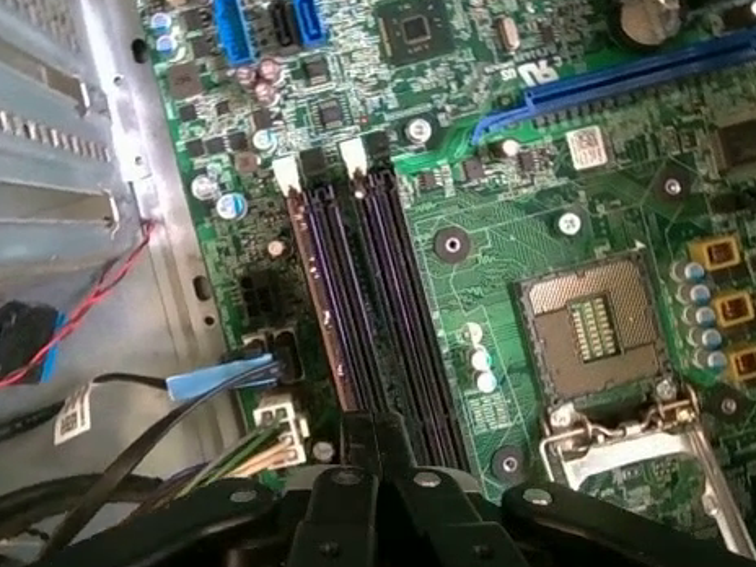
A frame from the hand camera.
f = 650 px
**Splitting the image down the middle and listing items per half, on which half's list, right or left, does the square processor socket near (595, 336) appear?**
right

**To keep the square processor socket in the shot while discarding one half, left or right, which half goes?**
left

